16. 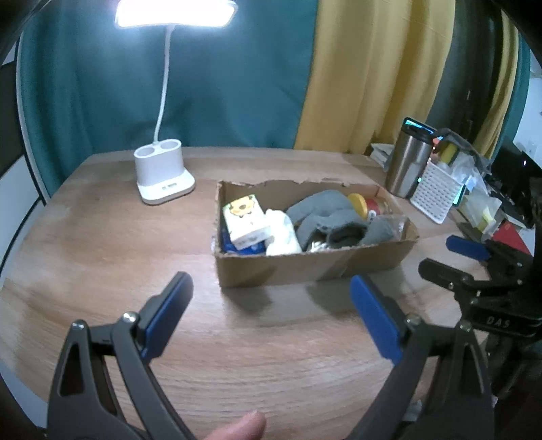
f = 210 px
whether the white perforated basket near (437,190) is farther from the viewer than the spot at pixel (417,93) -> no
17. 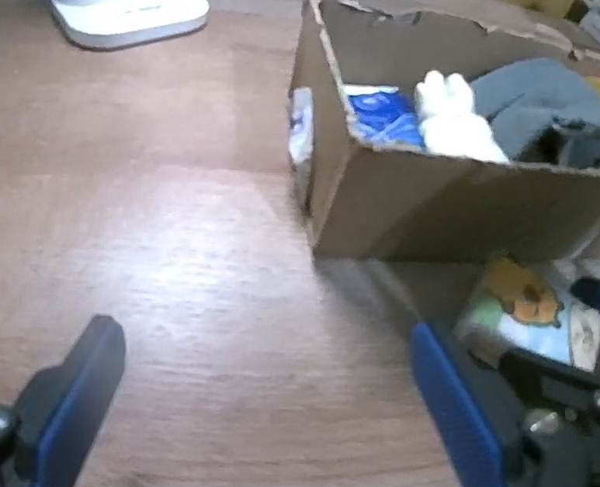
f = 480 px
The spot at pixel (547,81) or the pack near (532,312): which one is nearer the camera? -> the pack near (532,312)
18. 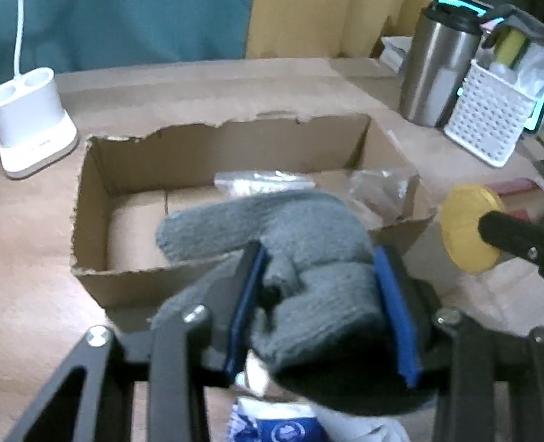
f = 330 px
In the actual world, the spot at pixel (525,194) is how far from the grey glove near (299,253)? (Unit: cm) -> 14.7 cm
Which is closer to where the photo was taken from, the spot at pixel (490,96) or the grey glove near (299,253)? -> the grey glove near (299,253)
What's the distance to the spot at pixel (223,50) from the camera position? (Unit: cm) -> 47.7 cm
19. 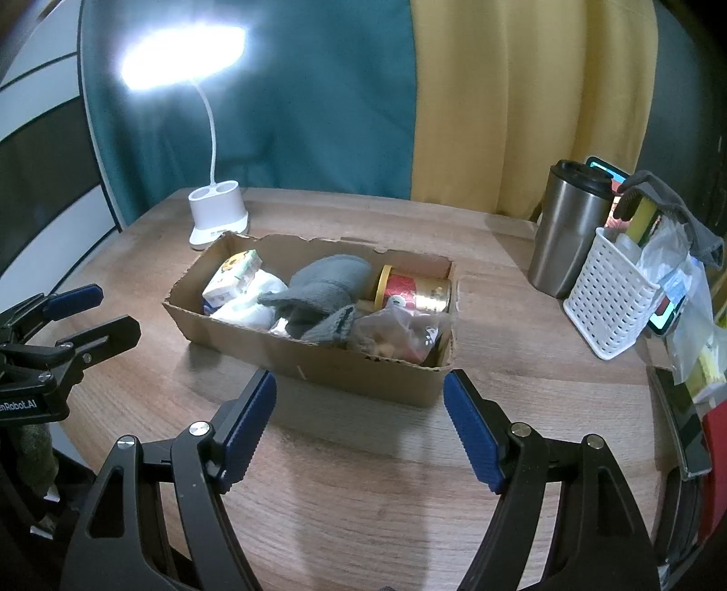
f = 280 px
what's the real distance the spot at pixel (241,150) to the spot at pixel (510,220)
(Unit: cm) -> 56.2 cm
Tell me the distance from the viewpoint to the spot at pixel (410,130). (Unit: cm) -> 40.5 cm
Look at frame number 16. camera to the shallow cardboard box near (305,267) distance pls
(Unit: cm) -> 20.9 cm
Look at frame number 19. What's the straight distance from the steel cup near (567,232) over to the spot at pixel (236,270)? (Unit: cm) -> 36.4 cm
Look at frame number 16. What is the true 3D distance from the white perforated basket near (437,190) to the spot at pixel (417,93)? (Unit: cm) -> 33.4 cm
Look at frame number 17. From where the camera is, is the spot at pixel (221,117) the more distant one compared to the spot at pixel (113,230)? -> yes
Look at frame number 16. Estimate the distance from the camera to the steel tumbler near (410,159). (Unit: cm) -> 36.2 cm
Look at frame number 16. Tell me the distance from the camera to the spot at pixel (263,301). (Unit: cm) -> 21.8 cm
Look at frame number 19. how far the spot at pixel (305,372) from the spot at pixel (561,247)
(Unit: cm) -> 30.8 cm
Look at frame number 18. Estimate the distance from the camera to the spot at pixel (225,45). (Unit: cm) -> 47.0 cm
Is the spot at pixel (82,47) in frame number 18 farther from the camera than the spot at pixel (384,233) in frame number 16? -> yes
